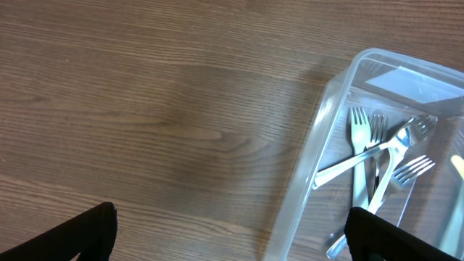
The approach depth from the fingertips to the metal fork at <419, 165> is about 200 mm.
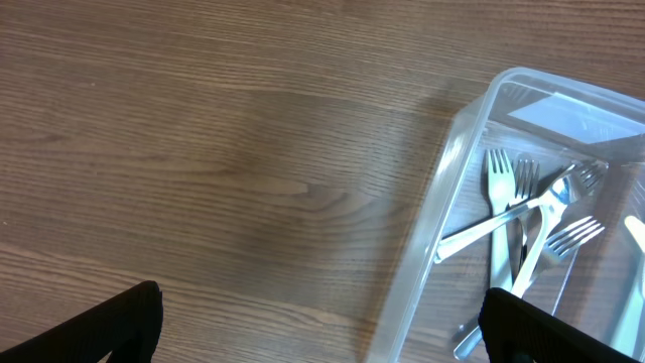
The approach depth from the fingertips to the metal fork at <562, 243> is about 194 mm.
